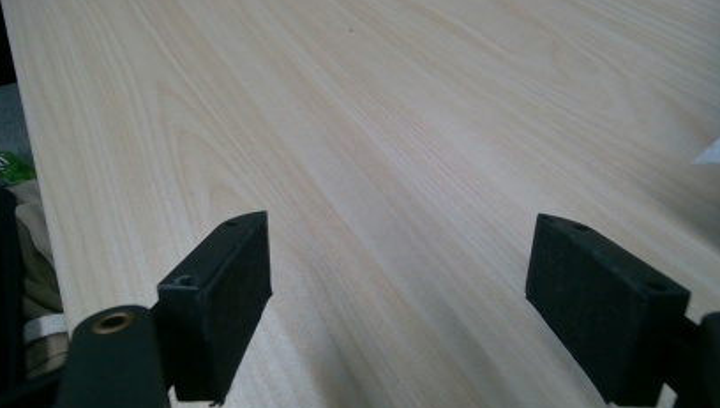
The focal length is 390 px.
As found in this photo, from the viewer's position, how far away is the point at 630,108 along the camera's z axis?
0.552 ft

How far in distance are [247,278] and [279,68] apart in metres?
0.157

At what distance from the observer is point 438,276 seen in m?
0.135

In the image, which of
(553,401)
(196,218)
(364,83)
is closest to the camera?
(553,401)

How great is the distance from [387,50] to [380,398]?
0.559ft

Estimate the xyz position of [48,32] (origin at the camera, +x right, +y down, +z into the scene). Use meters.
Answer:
(-0.206, -0.113, 0.253)

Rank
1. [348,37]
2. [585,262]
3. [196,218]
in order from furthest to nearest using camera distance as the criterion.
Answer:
1. [348,37]
2. [196,218]
3. [585,262]

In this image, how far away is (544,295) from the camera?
0.300 ft

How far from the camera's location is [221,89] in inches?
8.03

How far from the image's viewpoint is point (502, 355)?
4.68 inches

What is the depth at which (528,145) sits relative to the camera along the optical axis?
0.535ft

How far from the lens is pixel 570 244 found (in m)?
0.081

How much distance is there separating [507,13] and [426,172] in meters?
0.123

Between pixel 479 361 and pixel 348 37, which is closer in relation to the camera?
pixel 479 361

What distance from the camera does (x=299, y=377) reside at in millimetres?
121

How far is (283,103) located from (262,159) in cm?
3.7

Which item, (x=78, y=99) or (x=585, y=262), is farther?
(x=78, y=99)

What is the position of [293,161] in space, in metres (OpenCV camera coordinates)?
(-0.029, -0.019, 0.171)

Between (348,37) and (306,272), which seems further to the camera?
(348,37)

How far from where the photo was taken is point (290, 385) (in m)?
0.120

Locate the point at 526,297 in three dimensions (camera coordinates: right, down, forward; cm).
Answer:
(5.3, 3.0, 12.1)

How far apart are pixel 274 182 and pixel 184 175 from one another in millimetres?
43

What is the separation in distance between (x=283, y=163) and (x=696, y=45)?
0.680 ft
